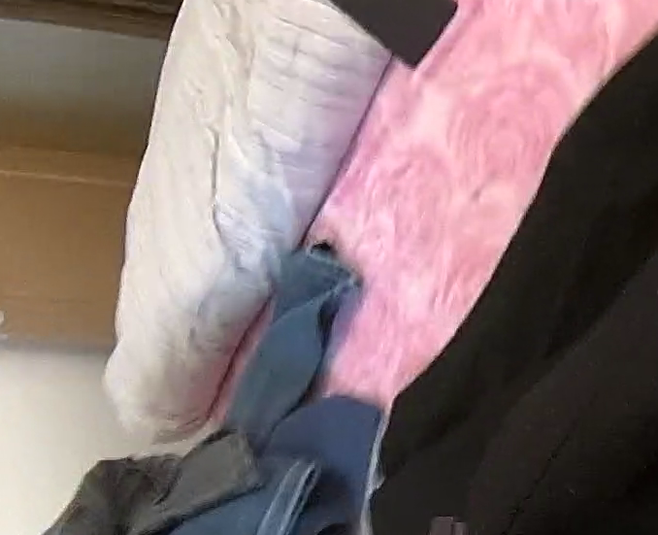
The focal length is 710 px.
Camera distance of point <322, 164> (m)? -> 0.477 m
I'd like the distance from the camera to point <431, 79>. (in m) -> 0.386 m
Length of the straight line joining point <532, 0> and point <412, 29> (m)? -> 0.092 m
